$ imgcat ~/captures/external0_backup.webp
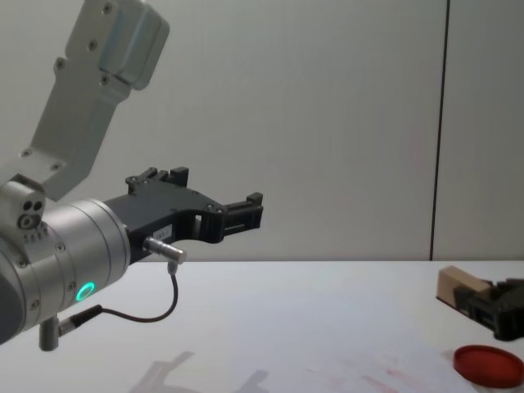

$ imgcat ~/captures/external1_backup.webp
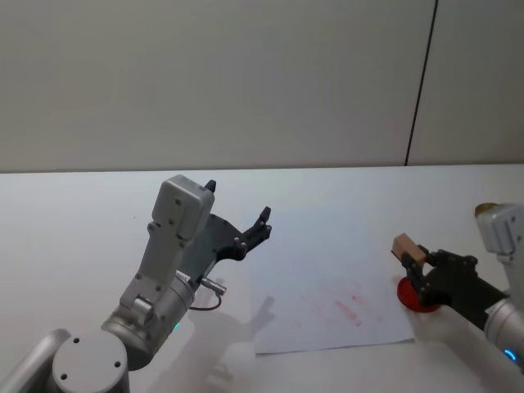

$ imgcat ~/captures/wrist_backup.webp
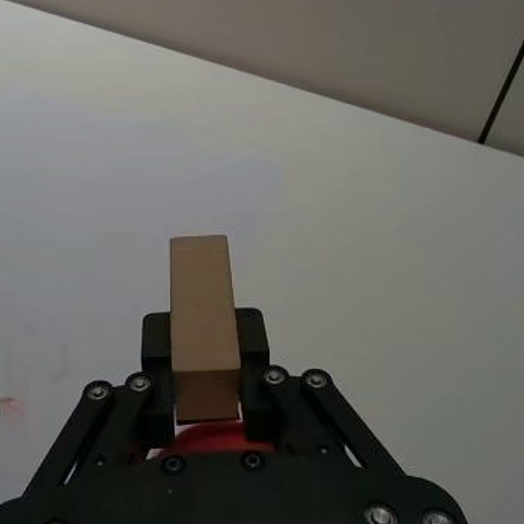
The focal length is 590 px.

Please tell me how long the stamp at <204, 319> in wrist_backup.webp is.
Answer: 5.1 cm
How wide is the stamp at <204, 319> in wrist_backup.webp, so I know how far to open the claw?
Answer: 1.8 cm
